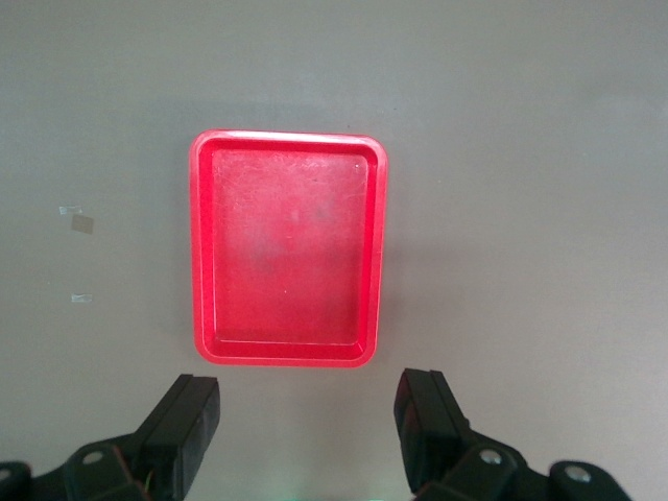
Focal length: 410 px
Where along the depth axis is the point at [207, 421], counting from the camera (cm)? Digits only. 18.7
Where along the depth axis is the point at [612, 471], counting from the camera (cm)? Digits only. 67.6
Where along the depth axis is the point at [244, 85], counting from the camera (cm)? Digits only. 54.3
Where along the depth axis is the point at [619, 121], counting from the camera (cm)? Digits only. 56.4
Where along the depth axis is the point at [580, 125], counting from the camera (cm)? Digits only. 56.4
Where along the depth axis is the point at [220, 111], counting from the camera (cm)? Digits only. 54.9
